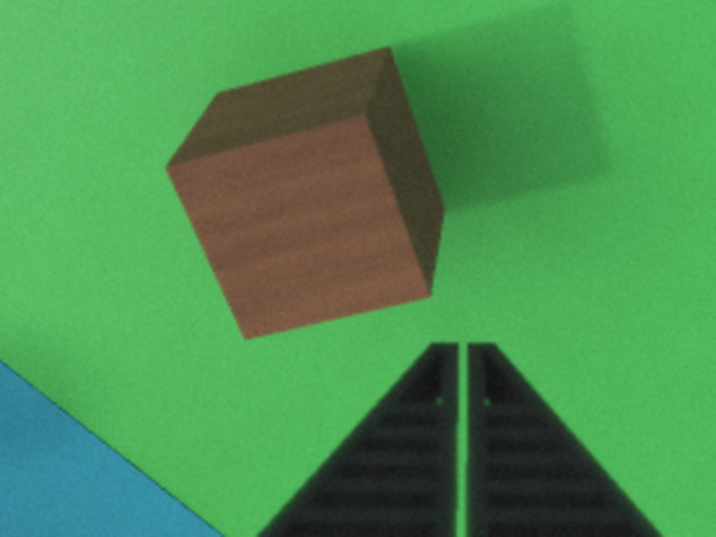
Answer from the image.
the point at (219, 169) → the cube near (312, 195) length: 1.5 cm
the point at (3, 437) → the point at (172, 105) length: 9.4 cm
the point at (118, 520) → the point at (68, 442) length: 2.4 cm
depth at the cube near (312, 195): 18.7 cm
